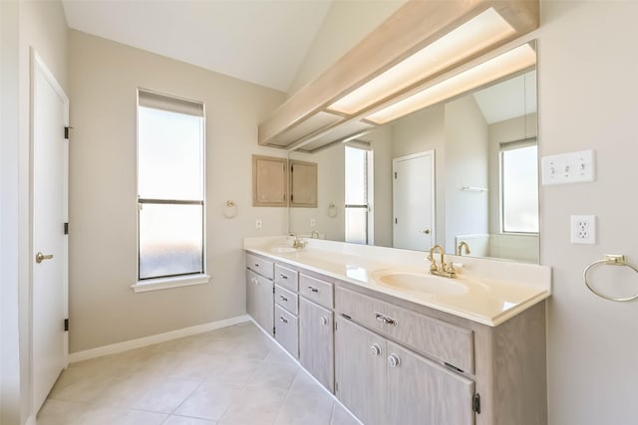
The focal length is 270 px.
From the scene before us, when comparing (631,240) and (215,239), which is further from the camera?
(215,239)

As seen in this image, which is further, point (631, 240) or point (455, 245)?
point (455, 245)

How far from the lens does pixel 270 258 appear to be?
96.7 inches

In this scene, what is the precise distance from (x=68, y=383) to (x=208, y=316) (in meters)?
1.10

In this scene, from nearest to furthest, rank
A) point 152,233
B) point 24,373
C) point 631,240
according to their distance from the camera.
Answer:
point 631,240
point 24,373
point 152,233

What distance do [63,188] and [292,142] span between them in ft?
6.77

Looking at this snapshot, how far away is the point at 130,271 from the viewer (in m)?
2.42

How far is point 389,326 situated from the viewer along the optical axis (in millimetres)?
1271

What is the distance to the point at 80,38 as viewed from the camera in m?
2.22

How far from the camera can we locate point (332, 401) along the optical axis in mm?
1722

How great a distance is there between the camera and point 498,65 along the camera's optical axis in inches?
54.9

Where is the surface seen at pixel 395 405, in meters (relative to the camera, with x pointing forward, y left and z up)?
(1.25, -0.35, -0.90)

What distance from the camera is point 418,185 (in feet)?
6.00

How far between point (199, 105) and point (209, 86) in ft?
0.79

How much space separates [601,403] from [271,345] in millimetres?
2142

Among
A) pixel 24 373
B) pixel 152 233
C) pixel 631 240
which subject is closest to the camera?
pixel 631 240

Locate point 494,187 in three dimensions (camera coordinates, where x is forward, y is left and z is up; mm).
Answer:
(1457, -952, 135)

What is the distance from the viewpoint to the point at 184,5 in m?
2.33

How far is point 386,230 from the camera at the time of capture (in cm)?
202

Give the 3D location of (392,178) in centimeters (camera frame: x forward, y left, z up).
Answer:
(200, -55, 25)

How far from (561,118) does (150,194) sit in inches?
118

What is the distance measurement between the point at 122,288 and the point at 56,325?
1.64 ft

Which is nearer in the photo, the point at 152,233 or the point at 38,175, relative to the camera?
the point at 38,175
